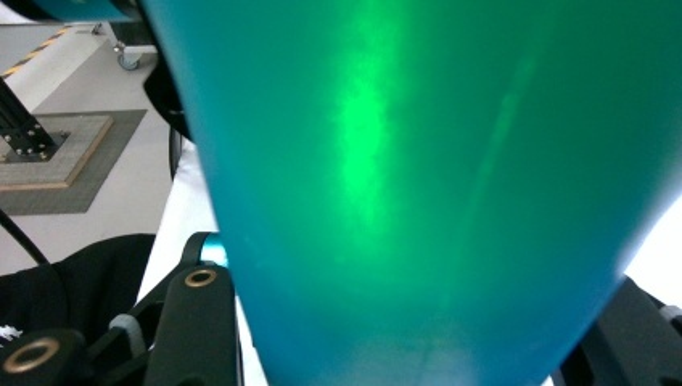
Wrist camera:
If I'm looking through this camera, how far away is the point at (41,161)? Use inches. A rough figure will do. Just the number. 57
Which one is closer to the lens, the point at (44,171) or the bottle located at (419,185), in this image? bottle located at (419,185)
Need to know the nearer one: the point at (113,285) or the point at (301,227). point at (301,227)
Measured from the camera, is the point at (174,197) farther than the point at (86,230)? no
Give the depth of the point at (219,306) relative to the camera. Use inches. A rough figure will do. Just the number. 3
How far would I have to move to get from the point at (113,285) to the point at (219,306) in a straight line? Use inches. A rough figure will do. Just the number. 12
